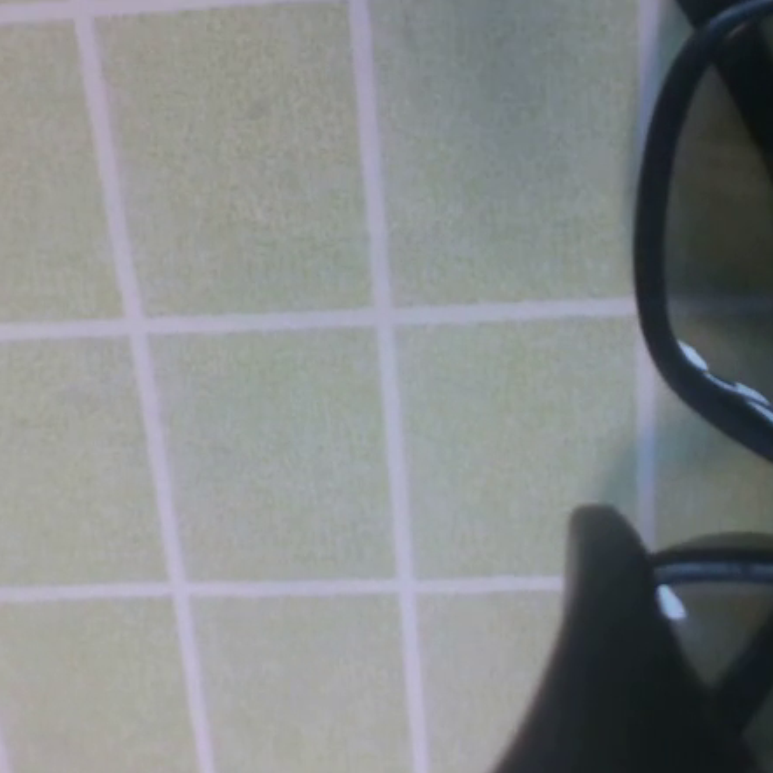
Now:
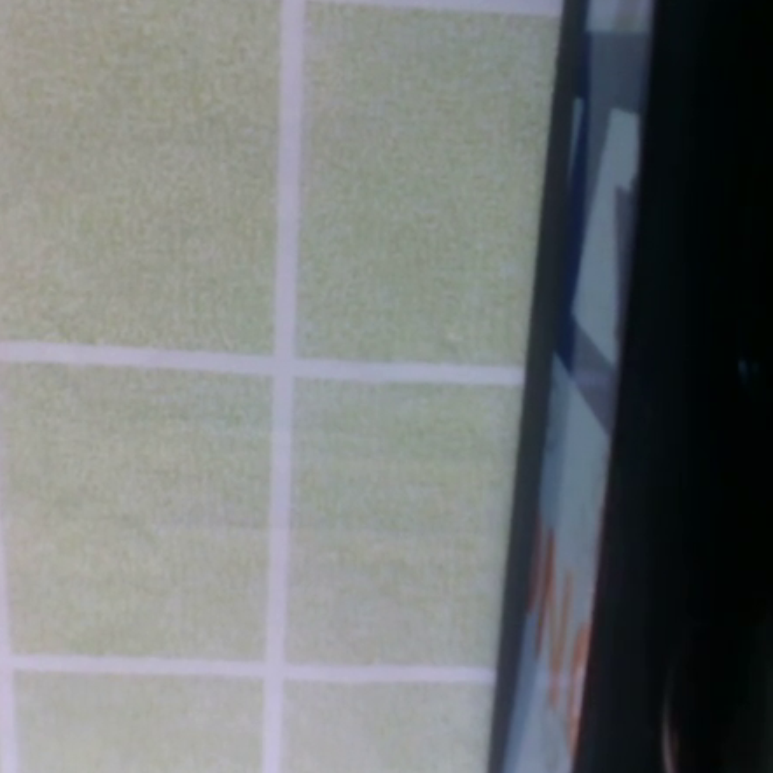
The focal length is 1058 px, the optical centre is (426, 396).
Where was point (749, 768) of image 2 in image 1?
on the gripper
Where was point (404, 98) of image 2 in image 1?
out of view
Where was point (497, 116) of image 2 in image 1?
out of view
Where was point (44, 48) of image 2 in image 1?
out of view
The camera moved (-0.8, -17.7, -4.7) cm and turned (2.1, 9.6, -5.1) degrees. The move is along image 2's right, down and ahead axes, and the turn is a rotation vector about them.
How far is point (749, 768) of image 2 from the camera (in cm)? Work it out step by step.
In image 1: it moves with the camera, so can't triangulate
Depth by eye ≈ 6.8 cm
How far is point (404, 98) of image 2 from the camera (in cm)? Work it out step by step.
In image 1: out of view, so can't triangulate
Depth by eye ≈ 13.2 cm
